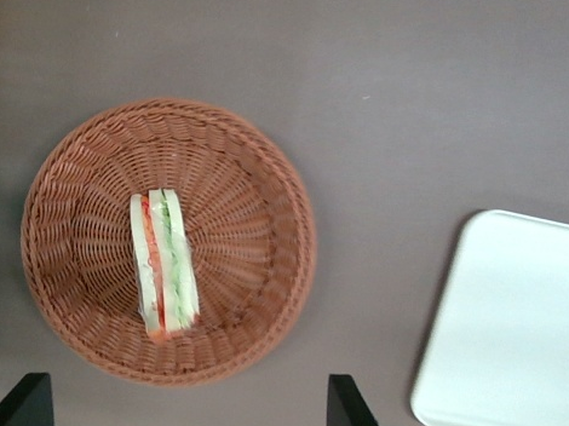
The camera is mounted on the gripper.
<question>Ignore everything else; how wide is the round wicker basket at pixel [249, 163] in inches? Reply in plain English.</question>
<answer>It's about 11.4 in across.</answer>
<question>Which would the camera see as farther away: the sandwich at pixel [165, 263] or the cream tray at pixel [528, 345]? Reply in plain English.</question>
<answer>That's the cream tray.</answer>
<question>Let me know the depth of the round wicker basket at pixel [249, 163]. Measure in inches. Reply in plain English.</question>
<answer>Approximately 18.7 in.</answer>
